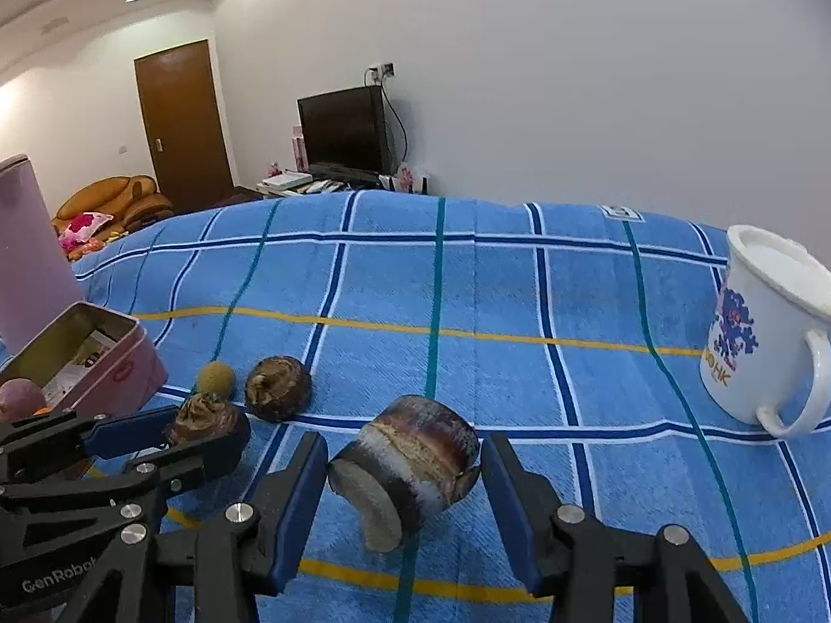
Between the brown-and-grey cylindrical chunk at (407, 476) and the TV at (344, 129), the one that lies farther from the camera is the TV.
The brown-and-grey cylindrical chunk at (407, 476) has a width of 4.5 centimeters.
